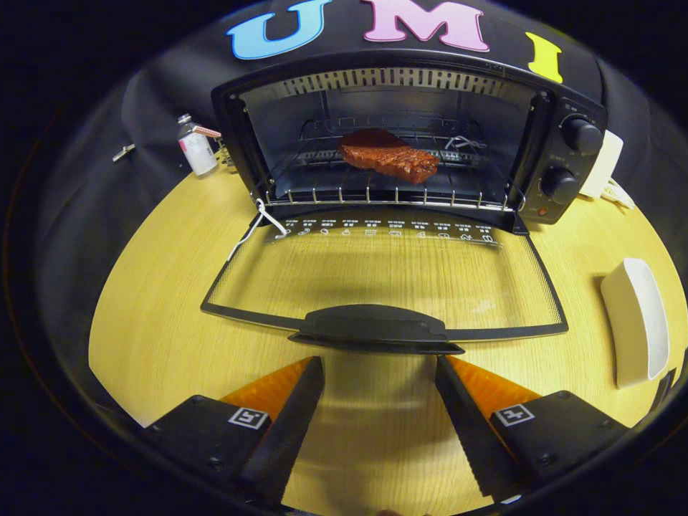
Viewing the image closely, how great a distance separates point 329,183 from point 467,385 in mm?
254

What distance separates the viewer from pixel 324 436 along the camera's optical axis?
11.2cm

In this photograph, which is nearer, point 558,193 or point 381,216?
point 558,193

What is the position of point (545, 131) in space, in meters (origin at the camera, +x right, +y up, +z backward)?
(0.150, 0.120, -0.104)

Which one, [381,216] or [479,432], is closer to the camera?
[479,432]

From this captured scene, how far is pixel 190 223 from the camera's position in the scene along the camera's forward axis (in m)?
0.32

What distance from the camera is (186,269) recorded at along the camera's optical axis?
9.75 inches

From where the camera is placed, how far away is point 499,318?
0.487 ft

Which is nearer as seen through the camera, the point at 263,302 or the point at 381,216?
the point at 263,302

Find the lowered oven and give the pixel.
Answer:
[406,136]

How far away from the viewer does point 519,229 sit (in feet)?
0.52

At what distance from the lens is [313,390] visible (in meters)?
0.12

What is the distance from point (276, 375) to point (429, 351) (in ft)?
0.30

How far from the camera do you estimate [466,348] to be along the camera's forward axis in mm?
140

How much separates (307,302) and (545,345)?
203 mm

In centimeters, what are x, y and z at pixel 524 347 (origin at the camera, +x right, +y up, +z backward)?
(13.5, -7.8, -12.7)

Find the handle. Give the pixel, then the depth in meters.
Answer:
(374, 326), 0.120 meters

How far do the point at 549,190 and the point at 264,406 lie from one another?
267mm

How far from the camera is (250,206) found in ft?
1.01

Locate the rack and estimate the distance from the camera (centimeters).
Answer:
[385,193], 19.0 centimeters
